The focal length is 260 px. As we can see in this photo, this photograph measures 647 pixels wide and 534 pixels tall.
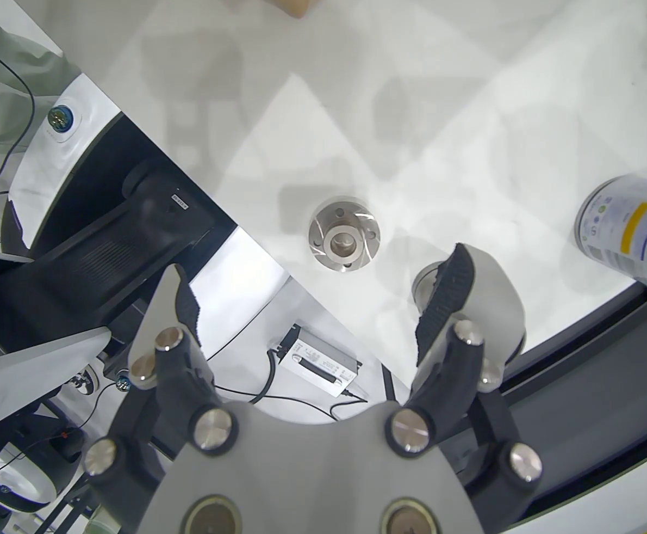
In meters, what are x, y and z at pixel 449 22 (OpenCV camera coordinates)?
(0.081, -0.156, 0.146)

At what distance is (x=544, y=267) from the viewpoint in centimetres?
19.9

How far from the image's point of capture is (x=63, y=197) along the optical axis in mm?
478

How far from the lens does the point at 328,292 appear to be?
9.21 inches

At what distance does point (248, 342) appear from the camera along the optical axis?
1015mm

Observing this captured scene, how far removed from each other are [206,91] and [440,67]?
168mm

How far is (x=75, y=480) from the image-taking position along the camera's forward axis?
121.5cm

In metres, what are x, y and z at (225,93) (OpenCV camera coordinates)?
(-0.073, -0.128, 0.180)

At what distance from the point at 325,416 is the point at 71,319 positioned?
928 mm

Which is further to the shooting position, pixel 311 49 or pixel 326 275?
pixel 326 275

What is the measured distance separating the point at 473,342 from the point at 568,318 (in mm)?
216

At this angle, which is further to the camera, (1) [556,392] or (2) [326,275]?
(1) [556,392]

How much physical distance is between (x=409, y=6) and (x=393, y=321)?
23.3cm

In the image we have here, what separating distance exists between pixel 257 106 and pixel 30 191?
2.110 ft

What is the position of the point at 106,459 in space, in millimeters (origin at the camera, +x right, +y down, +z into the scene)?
(-55, 49, 63)

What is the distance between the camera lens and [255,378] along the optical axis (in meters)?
1.061

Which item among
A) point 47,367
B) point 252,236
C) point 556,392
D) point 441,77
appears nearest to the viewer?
point 441,77

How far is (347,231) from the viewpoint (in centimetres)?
20.1

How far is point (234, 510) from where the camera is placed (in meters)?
0.048

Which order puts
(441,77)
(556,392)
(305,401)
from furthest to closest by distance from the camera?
(305,401)
(556,392)
(441,77)

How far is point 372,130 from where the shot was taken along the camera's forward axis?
0.178 m

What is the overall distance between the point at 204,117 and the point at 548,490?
97.0 cm

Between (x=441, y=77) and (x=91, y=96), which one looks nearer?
(x=441, y=77)
